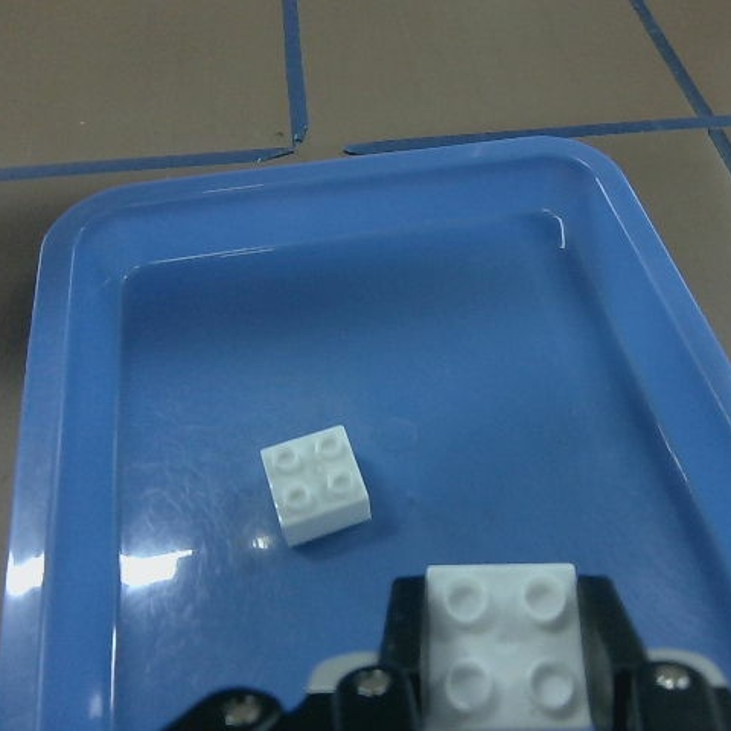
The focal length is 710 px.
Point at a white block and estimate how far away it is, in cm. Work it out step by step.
Position in the image: (316, 480)
Endpoints: (301, 438), (331, 532)
Span in pixels = sqrt((331 - 301)**2 + (532 - 438)**2) = 99 px
True span ~ 3.6 cm
Depth = focal length * true span / span in pixels = 710 * 3.6 / 99 = 25.8 cm
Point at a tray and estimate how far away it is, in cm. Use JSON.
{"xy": [478, 305], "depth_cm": 33.0}
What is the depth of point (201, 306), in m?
0.323
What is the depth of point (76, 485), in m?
0.252
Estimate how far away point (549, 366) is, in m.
0.311
